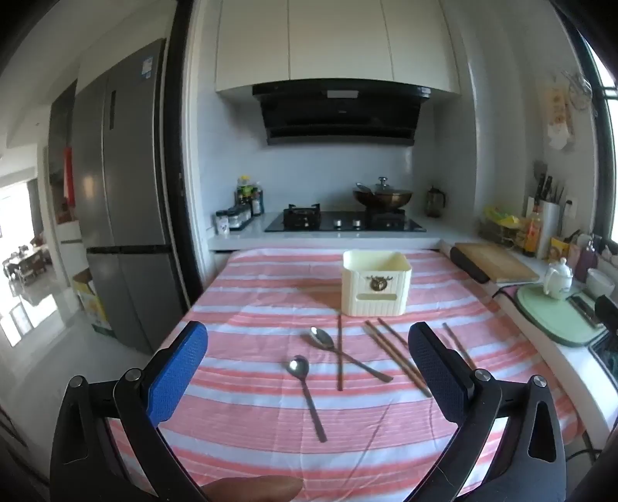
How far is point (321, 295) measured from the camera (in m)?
0.660

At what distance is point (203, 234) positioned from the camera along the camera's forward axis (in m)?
0.981

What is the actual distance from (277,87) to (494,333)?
1.273m

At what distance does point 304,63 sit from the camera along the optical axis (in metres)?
0.870

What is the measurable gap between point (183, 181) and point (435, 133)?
1486mm

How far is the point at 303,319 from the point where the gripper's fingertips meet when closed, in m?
0.448

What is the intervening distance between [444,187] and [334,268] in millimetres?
964

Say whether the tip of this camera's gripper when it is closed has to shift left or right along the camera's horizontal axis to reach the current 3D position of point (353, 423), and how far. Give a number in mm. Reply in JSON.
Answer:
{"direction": "right", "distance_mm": 72}

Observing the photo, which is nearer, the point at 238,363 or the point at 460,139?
the point at 238,363

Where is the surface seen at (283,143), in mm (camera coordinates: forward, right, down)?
(1305, -141, -668)

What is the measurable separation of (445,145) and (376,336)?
1268 millimetres

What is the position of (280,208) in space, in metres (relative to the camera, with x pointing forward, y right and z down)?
(1.516, -0.173, -0.306)

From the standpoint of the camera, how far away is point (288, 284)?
2.378ft

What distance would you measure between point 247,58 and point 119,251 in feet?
4.022

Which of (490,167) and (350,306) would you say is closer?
(350,306)

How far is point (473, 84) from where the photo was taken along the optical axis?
0.713 m

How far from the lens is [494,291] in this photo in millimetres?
529

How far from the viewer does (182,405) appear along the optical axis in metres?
0.313

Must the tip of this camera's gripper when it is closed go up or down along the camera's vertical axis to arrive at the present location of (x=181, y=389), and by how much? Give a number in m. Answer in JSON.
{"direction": "down", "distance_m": 0.020}

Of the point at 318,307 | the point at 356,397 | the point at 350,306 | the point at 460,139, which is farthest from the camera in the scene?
the point at 460,139

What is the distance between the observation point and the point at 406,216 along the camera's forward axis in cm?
131.8

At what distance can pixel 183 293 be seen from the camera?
1.055m

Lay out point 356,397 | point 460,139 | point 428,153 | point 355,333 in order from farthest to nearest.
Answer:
point 428,153
point 460,139
point 355,333
point 356,397

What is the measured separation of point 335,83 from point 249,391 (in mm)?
1220

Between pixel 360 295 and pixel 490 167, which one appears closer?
pixel 360 295

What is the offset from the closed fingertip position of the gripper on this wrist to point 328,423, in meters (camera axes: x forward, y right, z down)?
(0.167, 0.034, 0.221)

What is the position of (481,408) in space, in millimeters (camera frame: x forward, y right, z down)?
(48, 54, 48)
